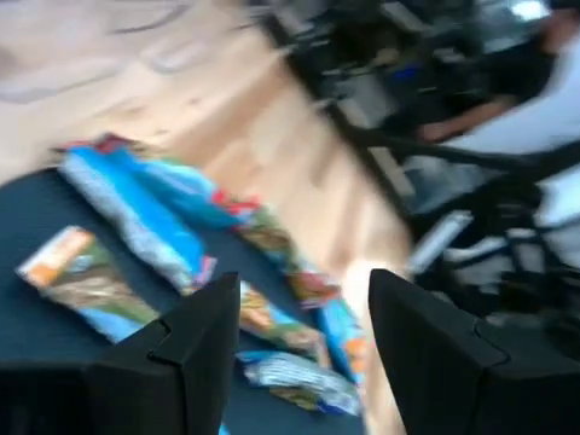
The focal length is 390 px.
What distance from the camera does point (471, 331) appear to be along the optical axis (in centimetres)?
7.0

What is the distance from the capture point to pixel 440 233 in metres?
0.723

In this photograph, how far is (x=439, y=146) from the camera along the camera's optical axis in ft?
2.313

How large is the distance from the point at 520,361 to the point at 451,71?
0.525m

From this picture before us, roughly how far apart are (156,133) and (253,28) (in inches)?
14.11

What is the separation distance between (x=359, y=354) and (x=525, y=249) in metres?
0.563

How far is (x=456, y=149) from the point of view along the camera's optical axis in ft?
2.293

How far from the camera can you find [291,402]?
0.323 meters

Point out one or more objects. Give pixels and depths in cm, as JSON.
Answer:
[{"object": "bars", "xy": [302, 376], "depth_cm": 30.8}]

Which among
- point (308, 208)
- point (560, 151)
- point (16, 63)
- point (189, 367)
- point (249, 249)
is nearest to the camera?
point (189, 367)

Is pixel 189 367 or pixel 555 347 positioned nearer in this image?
pixel 189 367

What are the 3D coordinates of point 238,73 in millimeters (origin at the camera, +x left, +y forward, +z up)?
(67, 504, 187)

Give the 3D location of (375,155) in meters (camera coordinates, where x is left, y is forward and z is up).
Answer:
(-0.159, 0.743, 0.117)

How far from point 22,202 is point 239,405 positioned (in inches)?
7.85

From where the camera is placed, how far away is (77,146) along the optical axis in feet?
0.827

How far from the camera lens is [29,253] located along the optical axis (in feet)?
0.702

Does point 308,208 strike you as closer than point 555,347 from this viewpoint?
Yes

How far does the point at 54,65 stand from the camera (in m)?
0.280
